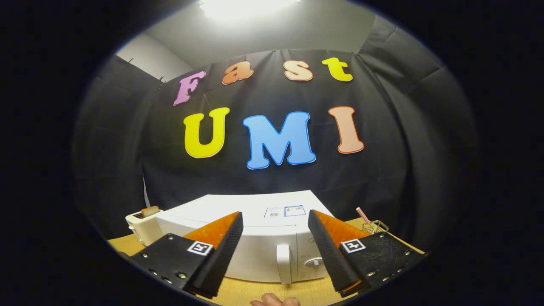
lens-to-white microwave @ 255,229 distance - 20.0 centimetres.
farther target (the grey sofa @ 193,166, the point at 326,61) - Grey sofa not found.
